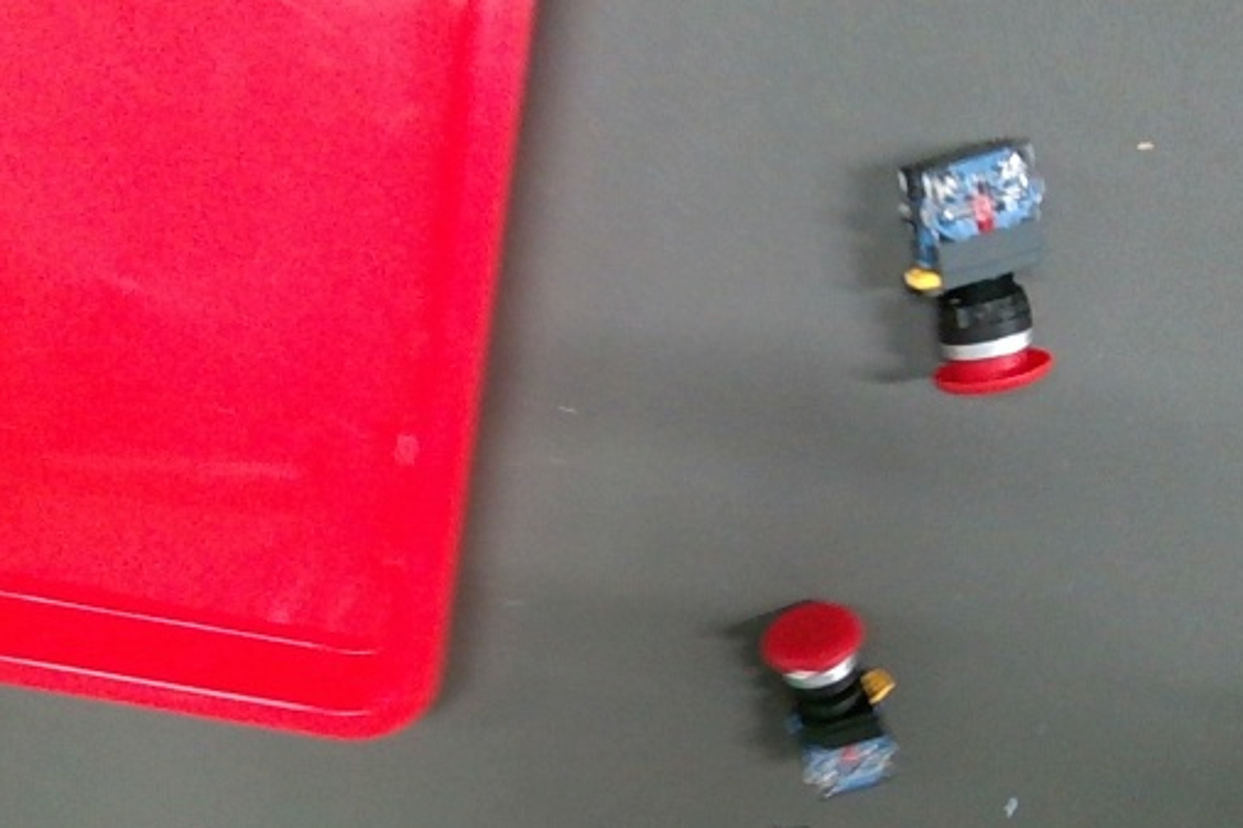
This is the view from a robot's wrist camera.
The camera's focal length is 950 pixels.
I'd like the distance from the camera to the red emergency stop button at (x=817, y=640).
The camera is 14.5 in from the red emergency stop button at (x=817, y=640).
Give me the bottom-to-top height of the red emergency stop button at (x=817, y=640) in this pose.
Its top is 1.2 in up.
